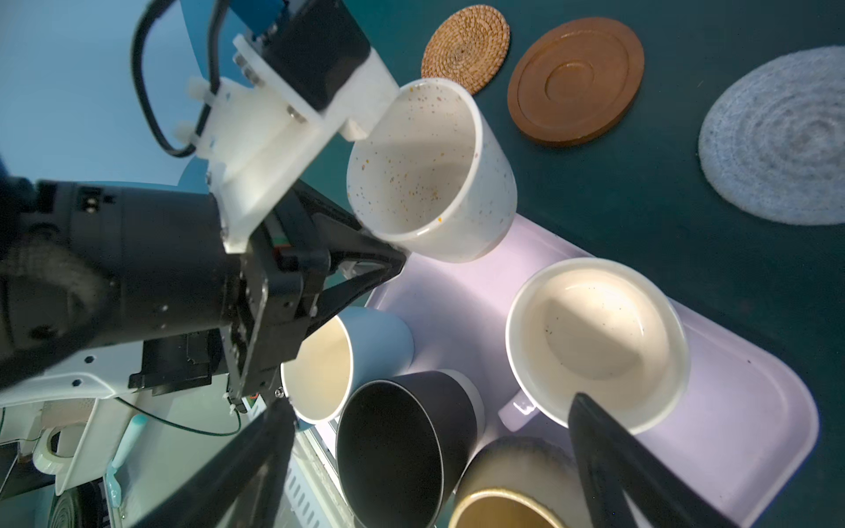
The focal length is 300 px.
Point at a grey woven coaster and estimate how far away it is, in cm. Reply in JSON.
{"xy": [773, 129], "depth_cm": 19.8}
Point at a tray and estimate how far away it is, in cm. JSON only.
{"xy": [735, 438], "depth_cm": 18.6}
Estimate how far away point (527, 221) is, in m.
0.27
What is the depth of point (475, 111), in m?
0.15
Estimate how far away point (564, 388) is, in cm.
18.6
